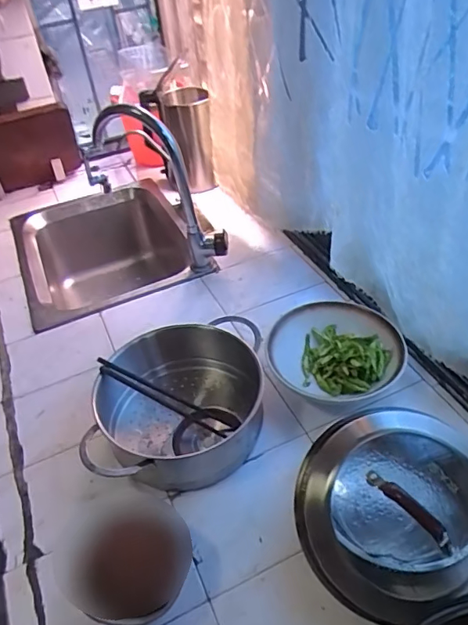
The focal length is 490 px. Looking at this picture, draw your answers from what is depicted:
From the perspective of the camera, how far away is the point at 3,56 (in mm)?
1246

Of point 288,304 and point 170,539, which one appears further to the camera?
point 288,304

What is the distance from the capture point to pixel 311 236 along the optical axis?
99.8cm

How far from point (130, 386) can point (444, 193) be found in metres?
0.52

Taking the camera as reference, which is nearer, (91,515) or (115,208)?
(91,515)

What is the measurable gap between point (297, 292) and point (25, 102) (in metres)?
0.89

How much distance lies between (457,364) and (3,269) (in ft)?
3.15

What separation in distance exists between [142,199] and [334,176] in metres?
0.64

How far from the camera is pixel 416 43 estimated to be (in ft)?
1.95

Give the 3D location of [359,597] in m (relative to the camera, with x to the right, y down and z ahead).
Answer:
(0.148, 0.334, 0.581)

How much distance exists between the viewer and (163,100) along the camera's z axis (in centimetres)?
122.0

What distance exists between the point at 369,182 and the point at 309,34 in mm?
252

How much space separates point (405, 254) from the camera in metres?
0.73

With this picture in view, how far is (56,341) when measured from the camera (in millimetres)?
936

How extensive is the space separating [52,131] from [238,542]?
110.1 cm

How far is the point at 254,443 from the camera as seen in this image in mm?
731

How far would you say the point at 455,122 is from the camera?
58.5 cm

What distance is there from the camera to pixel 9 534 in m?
0.68

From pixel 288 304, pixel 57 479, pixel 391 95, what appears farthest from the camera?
pixel 288 304

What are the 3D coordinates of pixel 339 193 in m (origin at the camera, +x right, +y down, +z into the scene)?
(0.185, -0.210, 0.870)

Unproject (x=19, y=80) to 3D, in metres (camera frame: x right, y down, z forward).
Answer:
(-0.527, -0.569, 1.214)

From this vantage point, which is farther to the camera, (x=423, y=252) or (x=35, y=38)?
(x=35, y=38)

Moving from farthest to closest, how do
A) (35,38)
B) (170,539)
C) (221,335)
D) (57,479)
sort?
(35,38) → (221,335) → (57,479) → (170,539)
